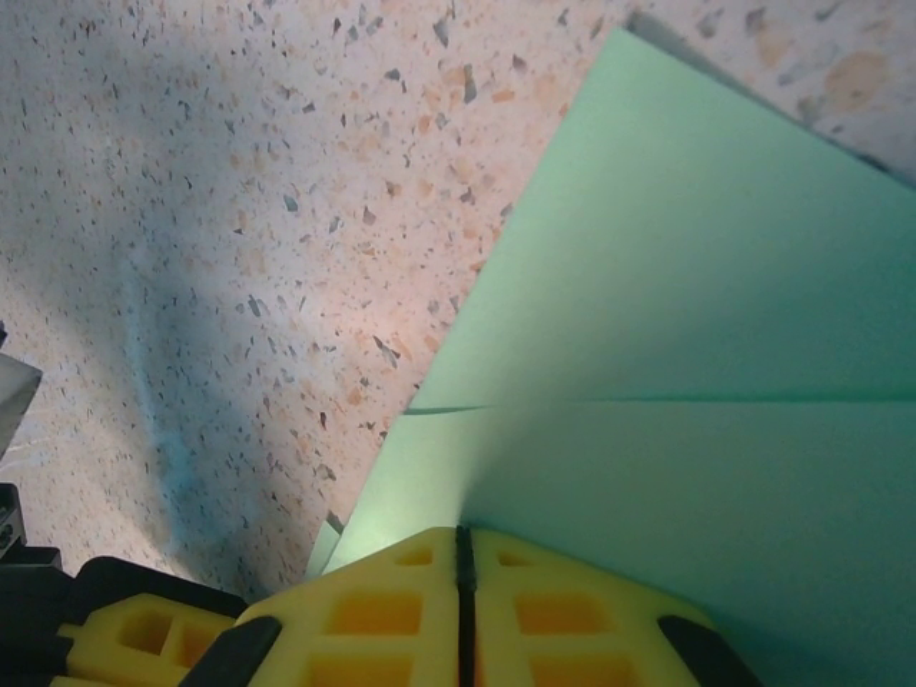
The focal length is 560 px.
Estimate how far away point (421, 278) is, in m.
0.088
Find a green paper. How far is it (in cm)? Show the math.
Pixel: (694, 249)
Endpoints: (657, 51), (665, 397)
Span in the image = √((665 - 657)² + (397 - 51)²) = 346 px
True span ≈ 3.8 cm
Distance from the camera = focal length × true span / span in the image = 560 × 3.8 / 346 = 6.2 cm
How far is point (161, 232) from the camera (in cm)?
14.0
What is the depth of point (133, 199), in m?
0.146
